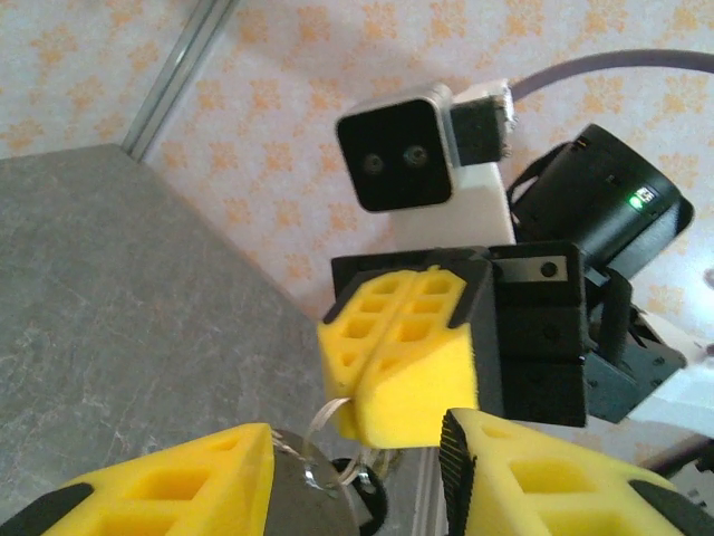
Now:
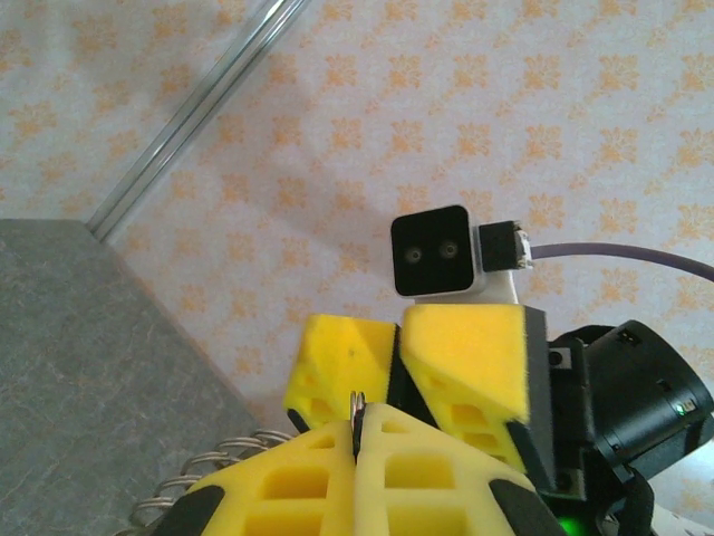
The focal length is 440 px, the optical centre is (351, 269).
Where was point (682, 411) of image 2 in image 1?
moved
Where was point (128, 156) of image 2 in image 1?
[151, 70]
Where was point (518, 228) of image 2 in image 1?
moved
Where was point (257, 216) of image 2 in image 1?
[291, 123]
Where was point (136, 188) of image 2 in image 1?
[164, 103]
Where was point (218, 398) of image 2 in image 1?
[276, 304]
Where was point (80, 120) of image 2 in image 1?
[99, 38]
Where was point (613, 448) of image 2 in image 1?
moved
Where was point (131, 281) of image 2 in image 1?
[176, 201]
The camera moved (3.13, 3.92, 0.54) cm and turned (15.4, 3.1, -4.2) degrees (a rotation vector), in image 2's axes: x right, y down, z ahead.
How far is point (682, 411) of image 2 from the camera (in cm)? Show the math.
In image 1: it moved, so can't triangulate
Depth ≈ 20.6 cm
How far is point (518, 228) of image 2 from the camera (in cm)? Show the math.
In image 1: it moved, so can't triangulate
Depth ≈ 20.0 cm
